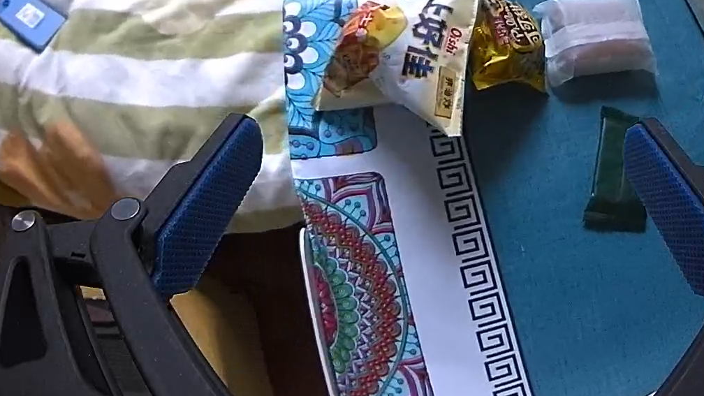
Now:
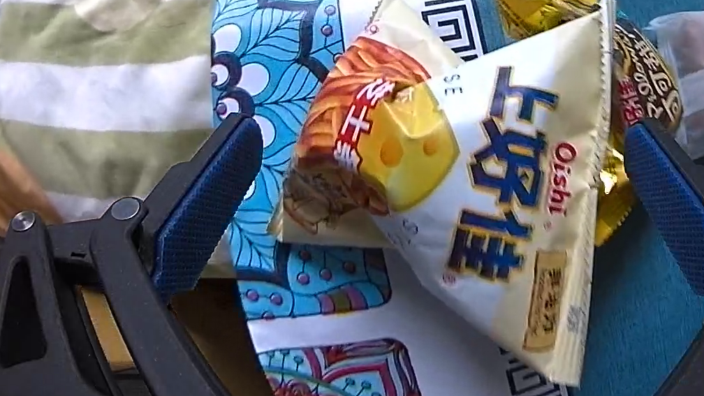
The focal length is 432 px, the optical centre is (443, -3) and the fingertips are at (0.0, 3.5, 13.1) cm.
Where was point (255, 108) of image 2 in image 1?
[307, 43]
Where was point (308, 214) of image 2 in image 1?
[336, 85]
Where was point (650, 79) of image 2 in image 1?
[517, 21]
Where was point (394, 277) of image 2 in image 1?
[379, 132]
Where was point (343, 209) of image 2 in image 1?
[355, 81]
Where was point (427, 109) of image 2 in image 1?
[397, 13]
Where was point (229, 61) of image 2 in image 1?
[294, 20]
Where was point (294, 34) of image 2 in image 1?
[331, 7]
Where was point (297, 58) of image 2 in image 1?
[332, 19]
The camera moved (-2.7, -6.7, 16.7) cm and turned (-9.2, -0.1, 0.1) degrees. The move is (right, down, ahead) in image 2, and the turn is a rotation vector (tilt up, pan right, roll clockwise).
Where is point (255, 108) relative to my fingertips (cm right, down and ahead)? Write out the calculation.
Same point in image 1: (307, 43)
Lens distortion: noticeable, but triangulation still works here
With the camera's turn undone = (307, 43) rotated by (9.2, 0.1, -0.1) degrees = (308, -26)
Parallax in y = -26 - 108 = -134 px
Pixels from centre = -26 - (-3) = -23 px
Depth = (focal length * move down - pixels from centre * move ahead) / parallax = (432 * (-6.7) - (-23) * 16.7) / (-134) = (-2894.4 - (-384.1)) / (-134) = -2510.3 / (-134) = 18.7 cm
Right of the camera ~ -9.0 cm
Down from the camera ~ 5.3 cm
From the fingertips = (right, down, depth) - fingertips = (-9.0, 5.3, 18.7) - (0.0, 3.5, 13.1) = (-9.0, 1.8, 5.6) cm
Would the fingertips close on that exact spot? no
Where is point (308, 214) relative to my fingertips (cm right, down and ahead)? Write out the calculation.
Same point in image 1: (336, 85)
Lens distortion: too large to triangulate
Depth ~ 14.4 cm
Right of the camera ~ -5.2 cm
Down from the camera ~ 8.3 cm
From the fingertips = (right, down, depth) - fingertips = (-5.2, 8.3, 14.4) - (0.0, 3.5, 13.1) = (-5.2, 4.8, 1.3) cm
Would the fingertips close on that exact spot? no
